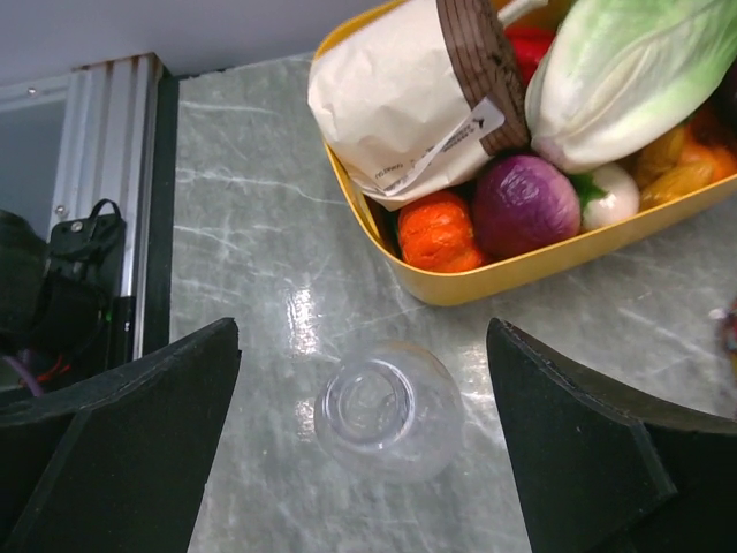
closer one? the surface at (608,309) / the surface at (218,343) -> The surface at (218,343).
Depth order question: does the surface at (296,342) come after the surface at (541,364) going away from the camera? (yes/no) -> Yes.
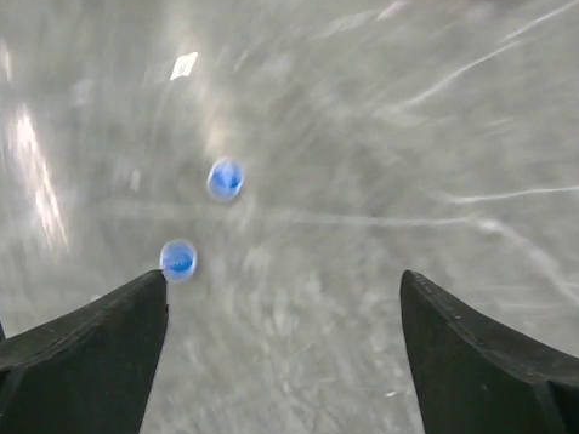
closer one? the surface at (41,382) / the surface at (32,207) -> The surface at (41,382).
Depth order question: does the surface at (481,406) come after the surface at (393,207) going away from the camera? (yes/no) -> No.
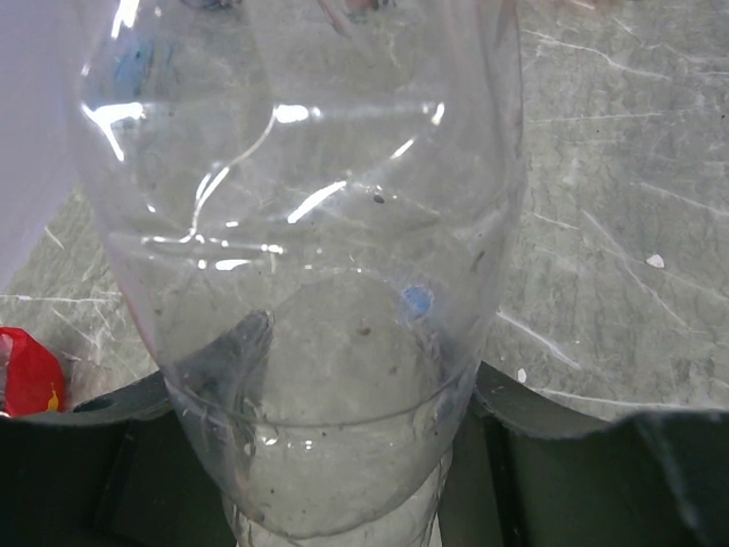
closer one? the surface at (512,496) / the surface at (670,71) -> The surface at (512,496).
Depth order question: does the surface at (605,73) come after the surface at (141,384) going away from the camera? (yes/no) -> Yes.
